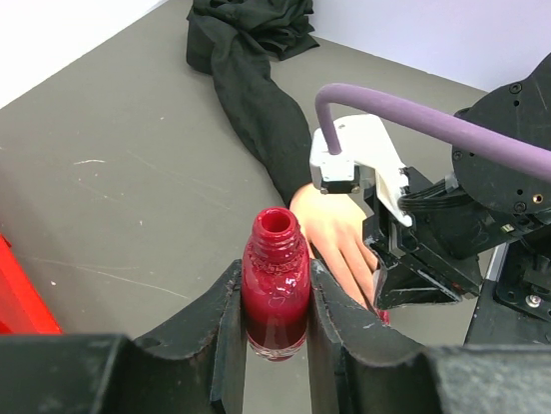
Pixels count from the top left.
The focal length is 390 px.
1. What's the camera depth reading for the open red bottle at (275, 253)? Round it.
0.10 m
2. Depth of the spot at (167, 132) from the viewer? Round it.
0.56 m
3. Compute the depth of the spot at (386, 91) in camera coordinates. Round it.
0.62 m
